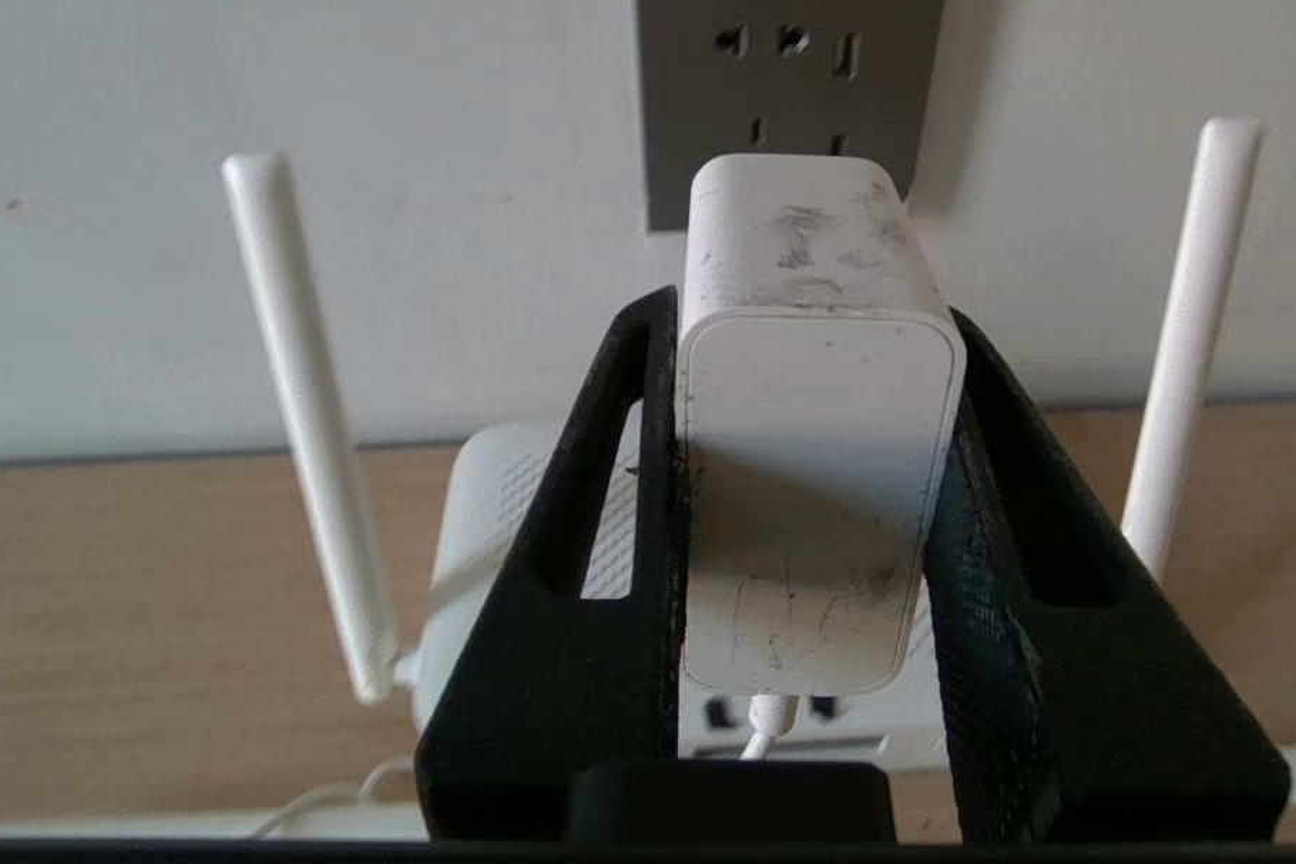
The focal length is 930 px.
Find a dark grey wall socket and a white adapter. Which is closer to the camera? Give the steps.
Dark grey wall socket: at (785, 36), depth ≈ 25.8 cm
White adapter: at (822, 349), depth ≈ 9.2 cm
Depths: 9.2 < 25.8
Closer: white adapter
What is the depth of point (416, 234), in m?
0.302
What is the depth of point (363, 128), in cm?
27.8
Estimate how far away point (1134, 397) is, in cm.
39.0
